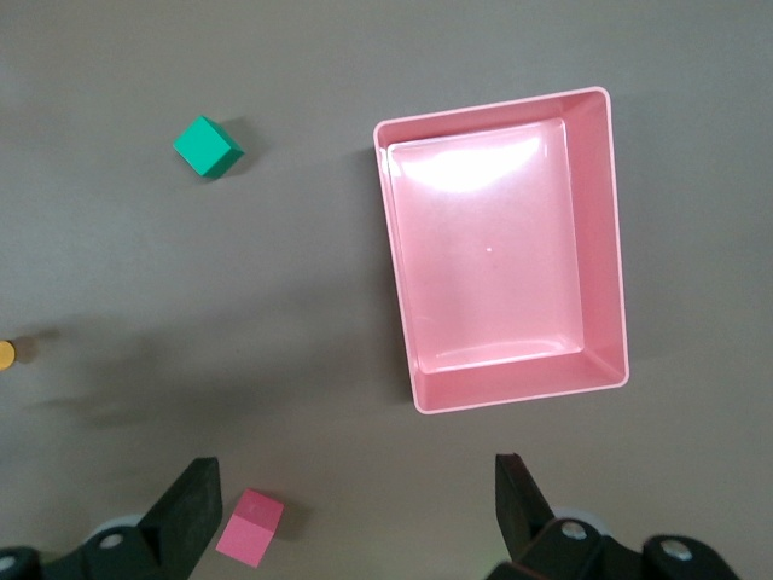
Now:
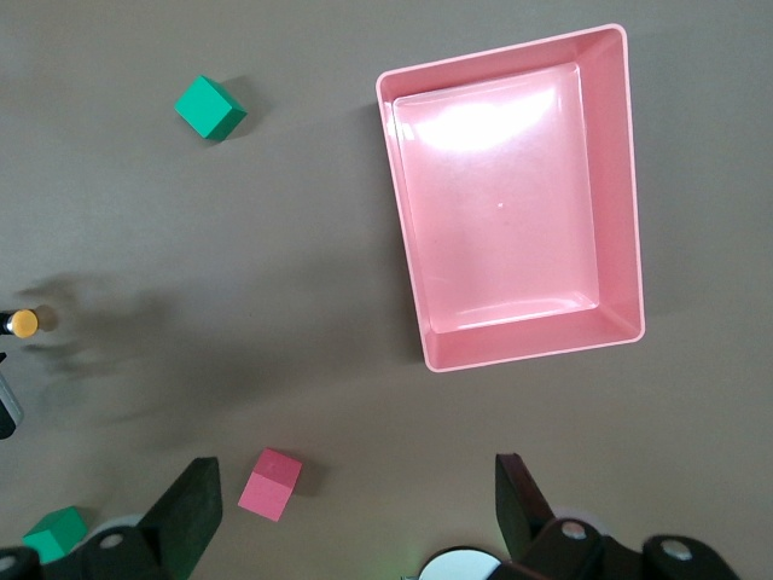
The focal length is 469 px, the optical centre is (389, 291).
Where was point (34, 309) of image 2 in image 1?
[12, 340]
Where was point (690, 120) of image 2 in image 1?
[668, 175]
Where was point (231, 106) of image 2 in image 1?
[229, 146]
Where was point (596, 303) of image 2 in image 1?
[580, 347]
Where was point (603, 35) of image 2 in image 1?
[588, 96]
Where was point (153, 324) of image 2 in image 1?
[138, 358]
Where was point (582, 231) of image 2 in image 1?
[568, 276]
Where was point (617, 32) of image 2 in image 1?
[601, 94]
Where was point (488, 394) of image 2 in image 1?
[475, 436]
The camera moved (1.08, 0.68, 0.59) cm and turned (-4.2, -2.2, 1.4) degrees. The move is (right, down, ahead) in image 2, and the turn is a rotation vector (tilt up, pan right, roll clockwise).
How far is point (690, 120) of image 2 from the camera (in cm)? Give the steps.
Match in image 1: (668, 175)
Lens distortion: small
With the camera's turn undone = (668, 175) rotated by (4.2, 2.2, -1.4) degrees = (696, 127)
Disparity in y = 127 - 120 = 7 px, too small to triangulate
Depth ~ 54.0 cm
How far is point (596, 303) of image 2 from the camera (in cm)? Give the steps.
Match in image 1: (580, 347)
Lens distortion: small
With the camera's turn undone = (580, 347) rotated by (4.2, 2.2, -1.4) degrees = (601, 308)
Disparity in x = 601 - 596 = 5 px, too small to triangulate
Depth ~ 60.0 cm
